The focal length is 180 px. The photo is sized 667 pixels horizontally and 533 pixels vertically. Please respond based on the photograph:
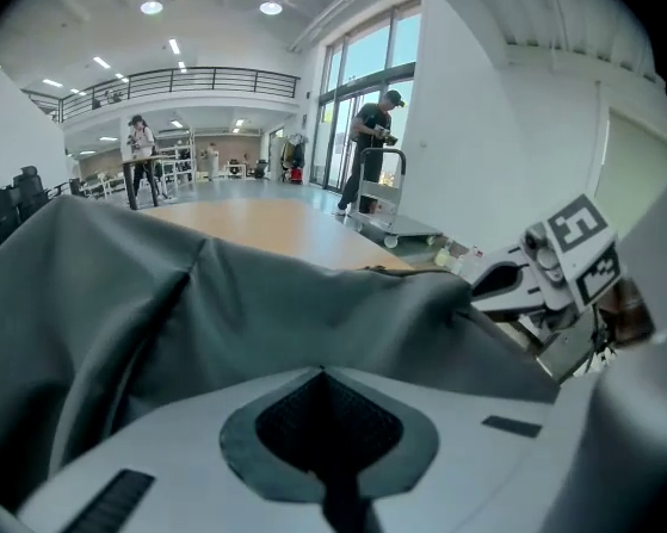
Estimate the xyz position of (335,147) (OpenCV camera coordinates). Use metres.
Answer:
(0.099, -3.075, 4.194)

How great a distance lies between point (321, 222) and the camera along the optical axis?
1.753 ft

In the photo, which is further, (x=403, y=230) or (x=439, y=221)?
(x=439, y=221)

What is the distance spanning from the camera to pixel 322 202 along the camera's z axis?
10.624 feet

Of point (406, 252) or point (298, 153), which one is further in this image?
point (298, 153)

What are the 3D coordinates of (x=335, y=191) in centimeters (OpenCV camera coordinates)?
(7.6, -193.8, 446.3)

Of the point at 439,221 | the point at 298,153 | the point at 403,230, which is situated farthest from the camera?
the point at 298,153

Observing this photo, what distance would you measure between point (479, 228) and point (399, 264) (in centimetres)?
213.8

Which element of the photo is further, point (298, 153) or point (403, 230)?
point (298, 153)

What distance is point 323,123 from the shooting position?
4.358 m

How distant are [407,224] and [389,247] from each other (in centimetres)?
50.0

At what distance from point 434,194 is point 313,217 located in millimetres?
2289

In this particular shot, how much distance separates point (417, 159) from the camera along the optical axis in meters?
2.275

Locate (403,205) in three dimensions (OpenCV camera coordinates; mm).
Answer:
(1071, -929, 2604)

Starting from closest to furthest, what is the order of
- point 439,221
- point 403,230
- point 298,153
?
point 403,230 < point 439,221 < point 298,153

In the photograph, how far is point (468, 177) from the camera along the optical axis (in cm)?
177.5

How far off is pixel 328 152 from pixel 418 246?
3776 millimetres

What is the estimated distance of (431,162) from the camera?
2.117 m

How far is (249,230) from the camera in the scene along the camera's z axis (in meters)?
0.425

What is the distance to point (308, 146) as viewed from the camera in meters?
4.782

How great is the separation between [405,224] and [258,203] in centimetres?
176.9

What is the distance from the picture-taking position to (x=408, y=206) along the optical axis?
2.536 meters

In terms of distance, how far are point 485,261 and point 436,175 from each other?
1.251m
